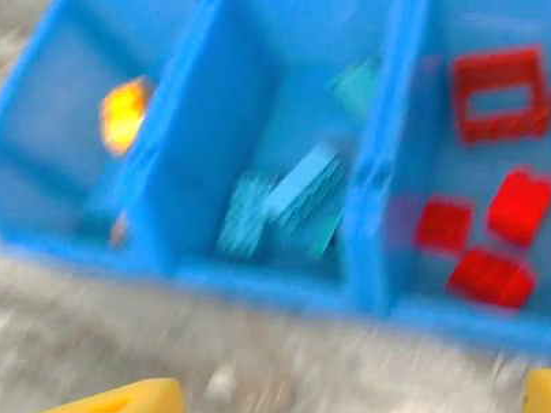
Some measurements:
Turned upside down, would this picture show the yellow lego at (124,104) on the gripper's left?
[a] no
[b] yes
a

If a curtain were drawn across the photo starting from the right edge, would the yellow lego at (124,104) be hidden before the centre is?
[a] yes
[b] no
b

